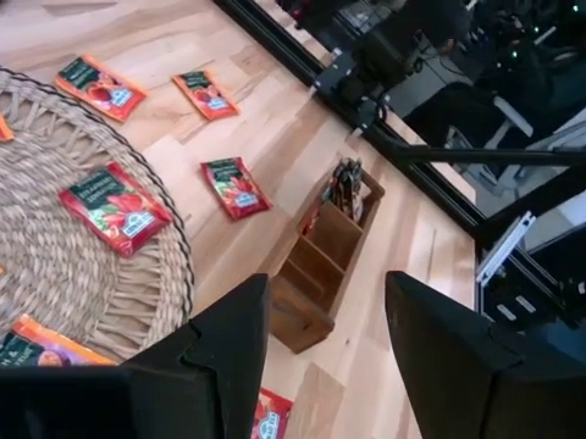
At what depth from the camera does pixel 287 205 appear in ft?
1.62

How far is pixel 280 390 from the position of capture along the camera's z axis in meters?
0.35

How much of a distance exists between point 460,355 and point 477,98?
197.5 cm

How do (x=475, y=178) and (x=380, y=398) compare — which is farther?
(x=475, y=178)

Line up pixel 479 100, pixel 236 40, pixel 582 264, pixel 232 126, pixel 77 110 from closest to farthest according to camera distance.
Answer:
1. pixel 77 110
2. pixel 232 126
3. pixel 236 40
4. pixel 479 100
5. pixel 582 264

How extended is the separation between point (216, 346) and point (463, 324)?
4.5cm

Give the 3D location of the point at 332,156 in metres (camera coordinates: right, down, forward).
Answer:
(0.062, -0.098, 0.619)

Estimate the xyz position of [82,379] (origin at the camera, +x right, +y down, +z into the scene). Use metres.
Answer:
(-0.019, 0.014, 0.035)

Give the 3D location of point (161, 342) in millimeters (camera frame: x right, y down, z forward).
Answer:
(-22, 21, 67)

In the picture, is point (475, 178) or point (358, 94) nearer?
point (358, 94)

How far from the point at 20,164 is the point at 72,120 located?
7.3 centimetres

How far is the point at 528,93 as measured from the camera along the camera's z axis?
167.1 centimetres

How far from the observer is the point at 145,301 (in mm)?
318

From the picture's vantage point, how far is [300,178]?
0.54 metres

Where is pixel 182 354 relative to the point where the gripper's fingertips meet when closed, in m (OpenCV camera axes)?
(-0.028, 0.001, -0.046)

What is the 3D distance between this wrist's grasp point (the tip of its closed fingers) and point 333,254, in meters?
0.38

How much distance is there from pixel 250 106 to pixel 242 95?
0.02 metres

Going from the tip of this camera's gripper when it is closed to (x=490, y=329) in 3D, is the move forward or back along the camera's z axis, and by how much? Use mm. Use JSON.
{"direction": "back", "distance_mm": 38}

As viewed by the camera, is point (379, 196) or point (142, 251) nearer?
point (142, 251)

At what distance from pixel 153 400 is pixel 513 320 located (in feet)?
2.92

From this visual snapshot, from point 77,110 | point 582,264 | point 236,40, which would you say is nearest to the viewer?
point 77,110

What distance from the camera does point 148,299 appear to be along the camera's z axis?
1.051ft

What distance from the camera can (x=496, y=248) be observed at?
0.67 meters

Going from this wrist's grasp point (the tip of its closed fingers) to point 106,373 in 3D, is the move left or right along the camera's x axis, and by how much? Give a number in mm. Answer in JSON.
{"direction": "left", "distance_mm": 27}

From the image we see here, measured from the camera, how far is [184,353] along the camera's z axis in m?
0.06

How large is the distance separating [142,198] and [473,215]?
62.2 cm

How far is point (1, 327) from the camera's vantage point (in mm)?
252
